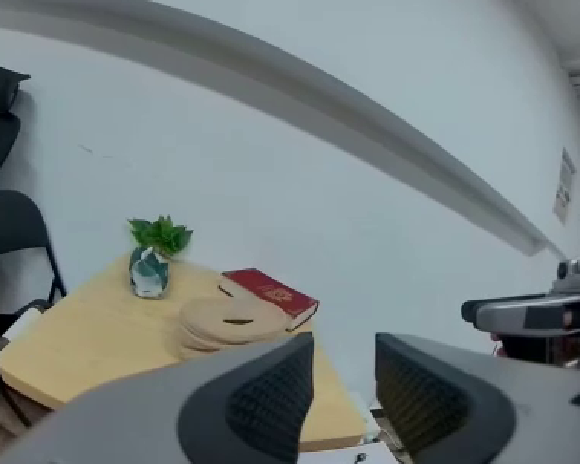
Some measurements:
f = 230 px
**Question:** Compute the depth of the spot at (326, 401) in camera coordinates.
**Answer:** 392 mm

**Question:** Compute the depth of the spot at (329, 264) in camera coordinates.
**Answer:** 924 mm

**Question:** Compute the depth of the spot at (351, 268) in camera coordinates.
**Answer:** 942 mm

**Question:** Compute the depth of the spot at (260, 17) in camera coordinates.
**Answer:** 574 mm

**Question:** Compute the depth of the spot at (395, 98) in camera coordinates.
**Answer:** 679 mm

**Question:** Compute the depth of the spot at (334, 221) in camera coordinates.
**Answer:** 891 mm

